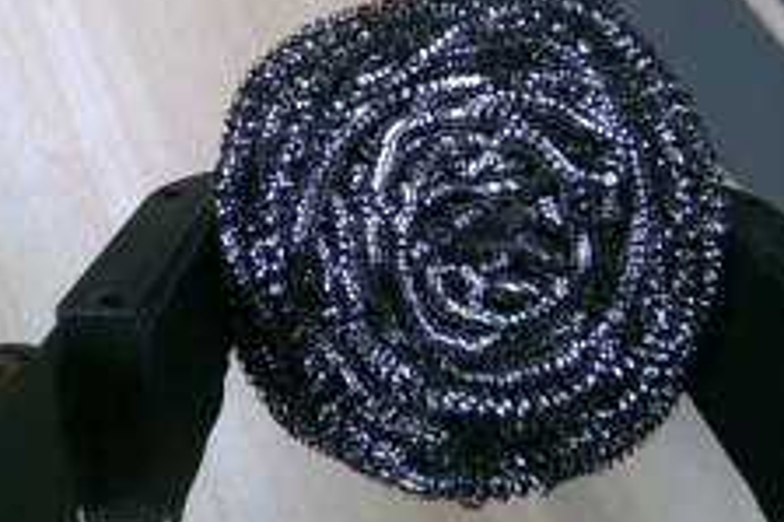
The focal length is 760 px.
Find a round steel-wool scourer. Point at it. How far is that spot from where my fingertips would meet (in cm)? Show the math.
Where the fingertips would meet: pixel (433, 212), depth ≈ 11.2 cm
Round steel-wool scourer: pixel (470, 197), depth ≈ 6.5 cm
Ahead = object depth - fingertip depth = 6.5 - 11.2 = -4.7 cm
Right of the fingertips ≈ 0.0 cm
Down from the fingertips ≈ -0.4 cm
Distance = √(ahead² + right² + down²) = √((-4.7)² + 0.0² + (-0.4)²) = 4.7 cm
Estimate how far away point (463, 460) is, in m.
0.066
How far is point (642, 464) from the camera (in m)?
0.184
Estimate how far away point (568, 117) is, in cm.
6.6
